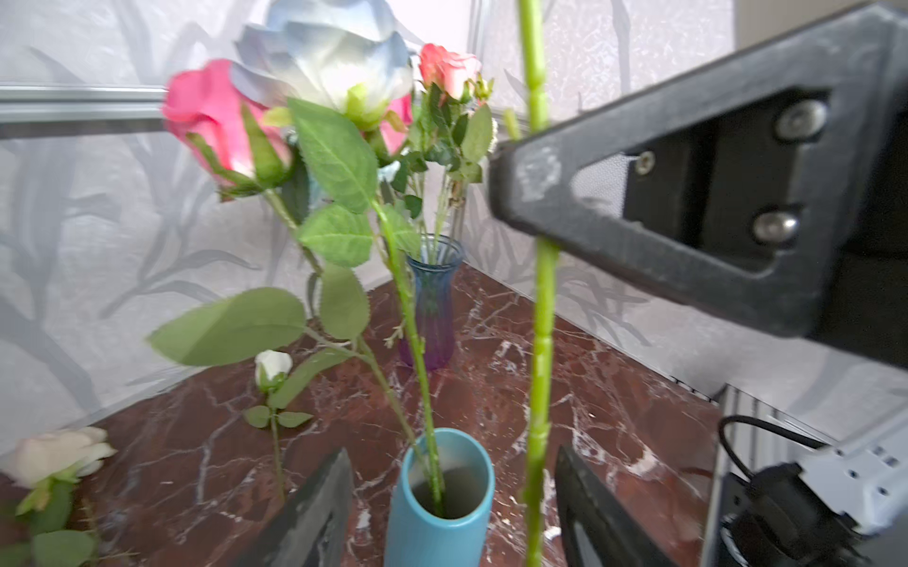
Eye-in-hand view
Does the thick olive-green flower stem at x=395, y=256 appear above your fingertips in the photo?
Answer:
Yes
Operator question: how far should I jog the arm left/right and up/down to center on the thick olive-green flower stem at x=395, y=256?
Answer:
Left: 3.5 centimetres and up: 0.8 centimetres
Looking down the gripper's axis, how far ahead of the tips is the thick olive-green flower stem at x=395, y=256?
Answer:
13.2 centimetres
